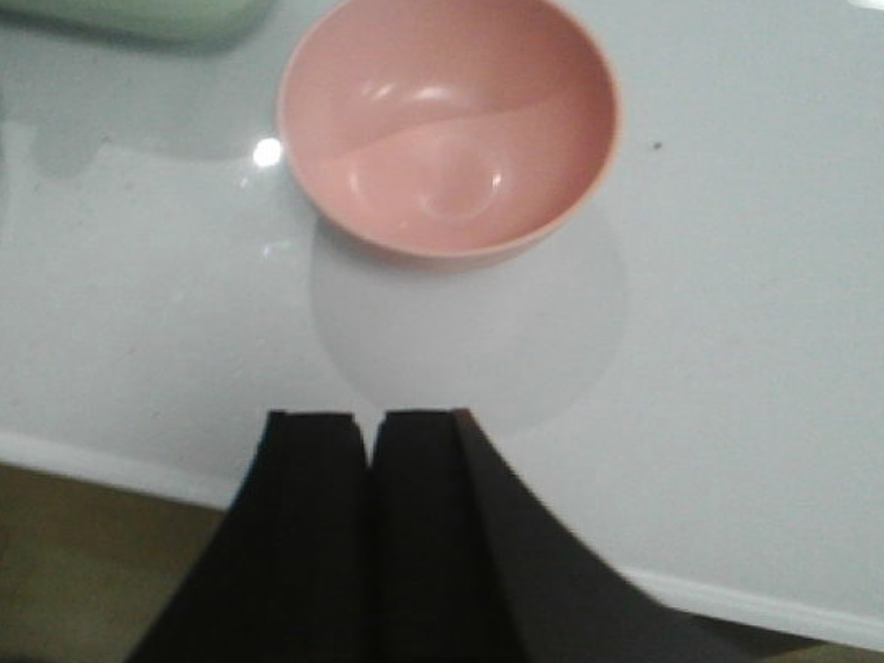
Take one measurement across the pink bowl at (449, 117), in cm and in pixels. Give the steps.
True size ≈ 13.3 cm
Opposite edges: (279, 117), (616, 117)
Size in pixels = 616 - 279 = 337 px
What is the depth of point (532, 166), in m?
0.356
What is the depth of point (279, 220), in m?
0.364
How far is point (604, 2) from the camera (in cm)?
41.8
